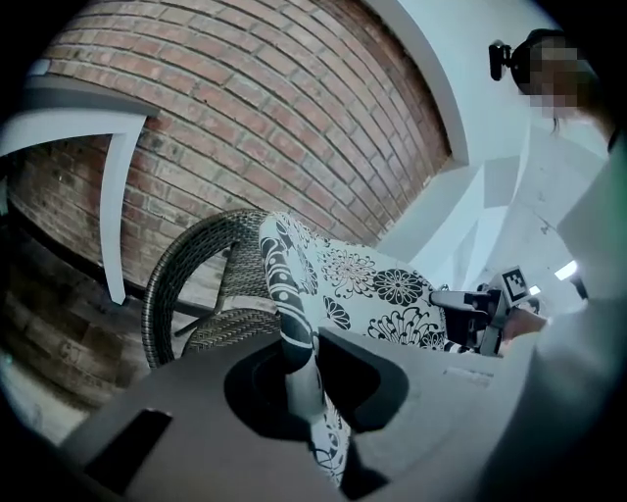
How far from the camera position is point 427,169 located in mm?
561

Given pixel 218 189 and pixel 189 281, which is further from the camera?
pixel 189 281

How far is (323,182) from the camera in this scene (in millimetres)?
468

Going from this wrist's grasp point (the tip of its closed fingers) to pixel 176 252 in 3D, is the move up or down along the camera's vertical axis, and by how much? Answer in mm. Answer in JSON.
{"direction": "up", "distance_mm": 52}

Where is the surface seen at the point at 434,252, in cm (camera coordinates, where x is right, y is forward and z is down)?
(60.2, 61.2, 0.4)

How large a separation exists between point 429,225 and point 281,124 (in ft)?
2.281

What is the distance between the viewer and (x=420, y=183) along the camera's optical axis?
0.602 meters

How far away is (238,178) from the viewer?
14.78 inches

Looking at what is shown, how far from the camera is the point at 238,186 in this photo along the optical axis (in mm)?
387

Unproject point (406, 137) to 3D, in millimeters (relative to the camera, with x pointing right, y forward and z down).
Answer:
(370, 444, -454)

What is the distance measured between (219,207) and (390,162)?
2.081ft

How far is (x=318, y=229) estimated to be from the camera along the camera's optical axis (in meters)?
0.571

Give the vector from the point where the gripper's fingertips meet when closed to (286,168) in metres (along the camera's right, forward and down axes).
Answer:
(-0.086, 0.294, -0.303)

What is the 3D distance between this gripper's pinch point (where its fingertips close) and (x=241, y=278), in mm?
338

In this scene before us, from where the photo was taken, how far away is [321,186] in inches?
18.64

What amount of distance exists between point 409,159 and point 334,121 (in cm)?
38.0

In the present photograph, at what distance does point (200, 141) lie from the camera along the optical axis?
28.0cm

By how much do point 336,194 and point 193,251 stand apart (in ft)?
1.508

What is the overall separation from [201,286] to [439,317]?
76.4 centimetres

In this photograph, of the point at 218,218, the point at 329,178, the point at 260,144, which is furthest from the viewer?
the point at 329,178

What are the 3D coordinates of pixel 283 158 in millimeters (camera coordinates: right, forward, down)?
(-85, 385, -272)

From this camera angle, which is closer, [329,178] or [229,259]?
[229,259]

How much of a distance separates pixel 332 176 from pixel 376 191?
0.697ft

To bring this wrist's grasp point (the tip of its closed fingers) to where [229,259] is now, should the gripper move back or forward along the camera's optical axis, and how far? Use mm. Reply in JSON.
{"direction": "forward", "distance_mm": 224}

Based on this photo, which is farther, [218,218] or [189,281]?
[189,281]

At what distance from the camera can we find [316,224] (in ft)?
1.811

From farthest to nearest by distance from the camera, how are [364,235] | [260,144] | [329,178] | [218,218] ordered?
[364,235], [329,178], [260,144], [218,218]
